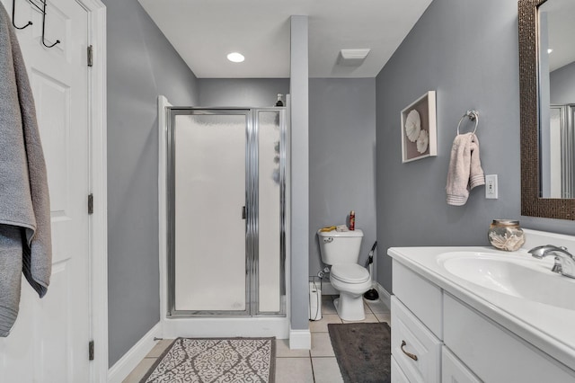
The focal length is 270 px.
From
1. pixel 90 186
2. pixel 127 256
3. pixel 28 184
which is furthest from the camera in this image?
pixel 127 256

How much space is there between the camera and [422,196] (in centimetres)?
202

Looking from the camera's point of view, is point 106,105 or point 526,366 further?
point 106,105

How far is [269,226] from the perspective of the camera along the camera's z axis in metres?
2.16

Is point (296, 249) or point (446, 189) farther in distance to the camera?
point (296, 249)

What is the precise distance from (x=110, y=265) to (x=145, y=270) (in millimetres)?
401

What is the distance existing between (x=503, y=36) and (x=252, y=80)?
2388mm

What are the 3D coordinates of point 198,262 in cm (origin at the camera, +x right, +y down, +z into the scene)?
(-73, 58, 216)

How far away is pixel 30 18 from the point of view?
42.8 inches

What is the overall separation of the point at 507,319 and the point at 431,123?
1608 millimetres

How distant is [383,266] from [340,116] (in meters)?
1.71

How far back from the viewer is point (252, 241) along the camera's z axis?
2.16 m

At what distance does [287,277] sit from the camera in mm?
2100

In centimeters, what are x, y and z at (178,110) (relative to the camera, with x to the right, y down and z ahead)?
(-89, -66, 216)

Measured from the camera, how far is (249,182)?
2156 millimetres

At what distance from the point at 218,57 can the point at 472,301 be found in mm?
2733

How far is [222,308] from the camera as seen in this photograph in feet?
7.06

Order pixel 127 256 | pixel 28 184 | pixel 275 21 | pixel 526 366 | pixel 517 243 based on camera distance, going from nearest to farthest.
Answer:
pixel 526 366
pixel 28 184
pixel 517 243
pixel 127 256
pixel 275 21

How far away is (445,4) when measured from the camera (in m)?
1.69

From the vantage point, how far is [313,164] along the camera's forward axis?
3010 mm

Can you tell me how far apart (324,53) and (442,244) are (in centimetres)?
193

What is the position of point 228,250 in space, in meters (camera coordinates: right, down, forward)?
(-0.48, 0.48, 2.17)

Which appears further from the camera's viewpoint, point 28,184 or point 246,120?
point 246,120
